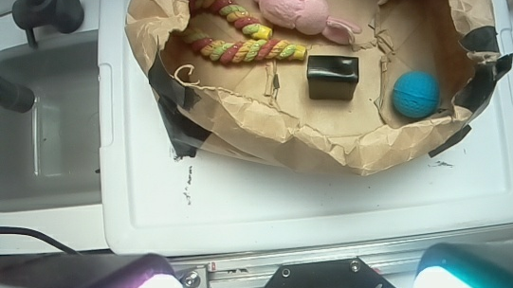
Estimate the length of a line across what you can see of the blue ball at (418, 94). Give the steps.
Actual span ≈ 3.8 cm
Edge pixels: (393, 94), (439, 94)
Apparent span = 439 - 393 = 46 px
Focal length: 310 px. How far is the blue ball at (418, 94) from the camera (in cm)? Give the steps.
Distance = focal length · actual span / apparent span = 310 · 3.8 / 46 = 25.6 cm
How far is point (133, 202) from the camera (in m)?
0.290
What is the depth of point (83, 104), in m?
0.304
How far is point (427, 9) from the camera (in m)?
0.294
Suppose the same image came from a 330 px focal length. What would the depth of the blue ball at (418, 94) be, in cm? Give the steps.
Distance = focal length · actual span / apparent span = 330 · 3.8 / 46 = 27.3 cm
